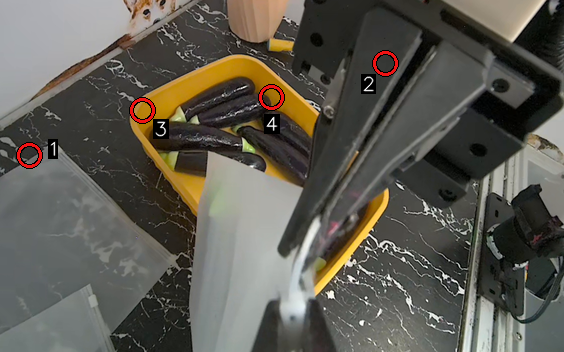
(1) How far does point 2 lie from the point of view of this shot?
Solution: approximately 10.1 cm
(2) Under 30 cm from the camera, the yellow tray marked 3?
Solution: no
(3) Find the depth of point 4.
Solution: approximately 59.1 cm
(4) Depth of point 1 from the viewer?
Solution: approximately 48.6 cm
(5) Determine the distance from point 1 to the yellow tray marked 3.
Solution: approximately 16.4 cm
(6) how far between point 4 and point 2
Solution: approximately 50.3 cm
